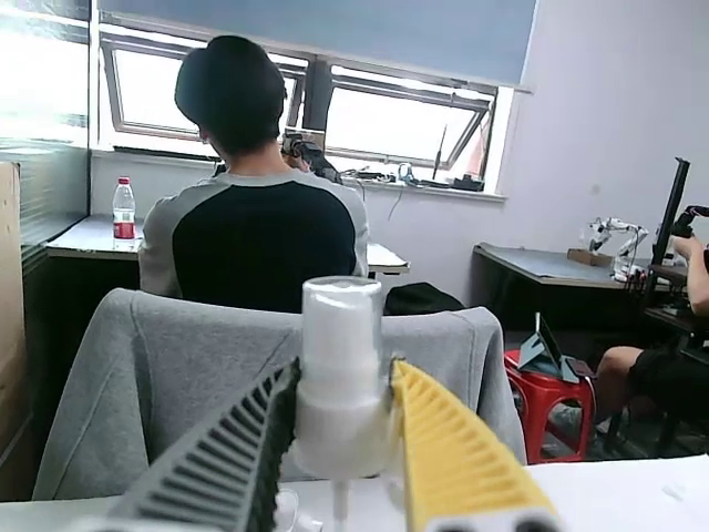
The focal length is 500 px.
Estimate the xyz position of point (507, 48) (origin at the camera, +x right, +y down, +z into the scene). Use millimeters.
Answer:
(658, -959, 2173)

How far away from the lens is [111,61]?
6.528 feet

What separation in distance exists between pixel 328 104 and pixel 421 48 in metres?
0.455

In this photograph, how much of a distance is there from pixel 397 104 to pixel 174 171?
1040 mm

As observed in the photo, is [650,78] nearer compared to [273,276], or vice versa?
[273,276]

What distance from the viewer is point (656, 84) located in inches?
95.44

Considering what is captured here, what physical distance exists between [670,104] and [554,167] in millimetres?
663

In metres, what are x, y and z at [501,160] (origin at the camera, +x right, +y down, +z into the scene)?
(0.690, -0.520, 2.374)

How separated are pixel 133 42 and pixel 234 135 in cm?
149.0

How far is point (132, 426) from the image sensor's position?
566mm

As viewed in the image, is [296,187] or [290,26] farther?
[290,26]

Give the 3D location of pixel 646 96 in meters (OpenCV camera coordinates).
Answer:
(1.408, -0.838, 2.431)

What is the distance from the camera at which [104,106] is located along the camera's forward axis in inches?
79.82

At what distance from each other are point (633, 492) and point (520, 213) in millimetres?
2002

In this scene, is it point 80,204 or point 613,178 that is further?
point 613,178

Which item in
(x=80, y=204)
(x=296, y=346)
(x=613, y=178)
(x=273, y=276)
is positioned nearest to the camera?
(x=296, y=346)

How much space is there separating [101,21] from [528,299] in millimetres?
2037

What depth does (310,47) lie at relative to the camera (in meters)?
2.018

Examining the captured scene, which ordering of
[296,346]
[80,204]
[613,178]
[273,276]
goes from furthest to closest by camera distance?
1. [613,178]
2. [80,204]
3. [273,276]
4. [296,346]

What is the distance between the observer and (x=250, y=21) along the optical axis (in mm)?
1953

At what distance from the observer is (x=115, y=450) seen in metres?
0.557

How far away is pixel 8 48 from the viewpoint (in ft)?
3.633

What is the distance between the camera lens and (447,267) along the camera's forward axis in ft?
7.994
